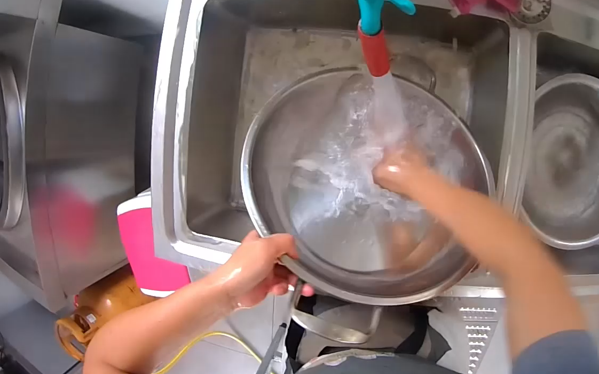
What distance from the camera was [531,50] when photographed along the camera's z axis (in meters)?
0.377

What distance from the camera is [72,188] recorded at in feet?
2.218

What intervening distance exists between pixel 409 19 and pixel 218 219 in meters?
0.522

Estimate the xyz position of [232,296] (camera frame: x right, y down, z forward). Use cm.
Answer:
(-6.9, 11.1, 31.5)

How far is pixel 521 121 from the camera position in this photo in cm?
40.7

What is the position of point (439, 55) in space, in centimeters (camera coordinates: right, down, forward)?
(27.8, -26.4, 57.6)

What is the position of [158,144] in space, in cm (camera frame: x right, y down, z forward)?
(-24.9, -7.0, 53.2)

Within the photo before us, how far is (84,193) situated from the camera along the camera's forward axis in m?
0.672

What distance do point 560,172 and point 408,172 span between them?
0.427 meters

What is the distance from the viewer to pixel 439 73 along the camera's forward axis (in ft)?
1.910

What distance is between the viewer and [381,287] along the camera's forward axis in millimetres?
401

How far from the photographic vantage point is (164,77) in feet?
1.675

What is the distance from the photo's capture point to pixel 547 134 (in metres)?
0.554

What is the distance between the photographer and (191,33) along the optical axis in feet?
1.609
